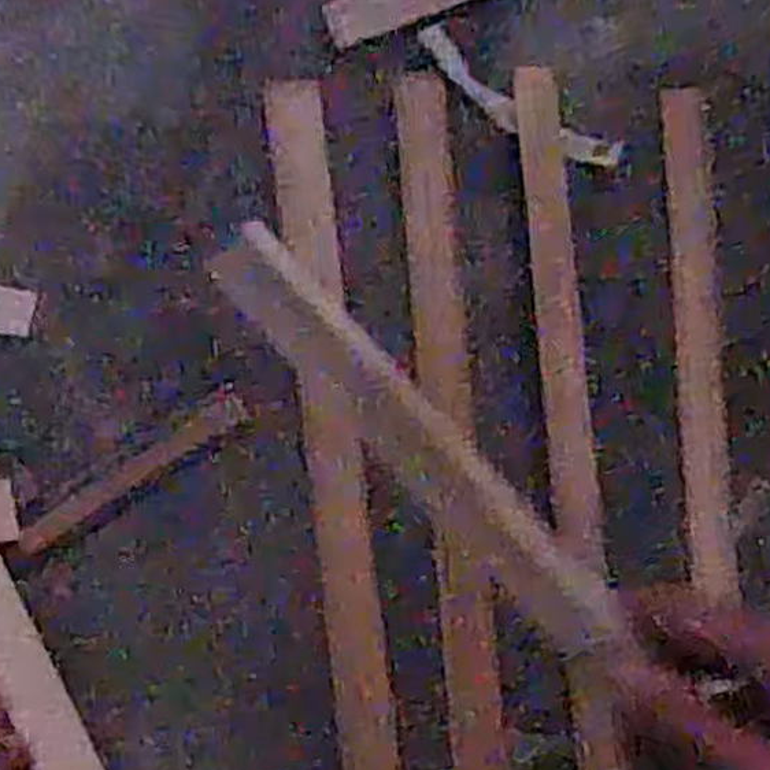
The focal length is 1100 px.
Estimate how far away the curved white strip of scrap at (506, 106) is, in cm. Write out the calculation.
Edges: (418, 35), (618, 166)
Actual size: about 10.0 cm
Size in the image = sqrt((618 - 418)^2 + (166 - 35)^2) = 239 px
Depth = focal length * actual size / size in the image = 1100 * 10.0 / 239 = 46.0 cm
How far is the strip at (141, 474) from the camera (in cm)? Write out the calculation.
Edges: (21, 553), (243, 399)
Actual size: about 10.8 cm
Size in the image = sqrt((243 - 21)^2 + (553 - 399)^2) = 270 px
Depth = focal length * actual size / size in the image = 1100 * 10.8 / 270 = 44.0 cm
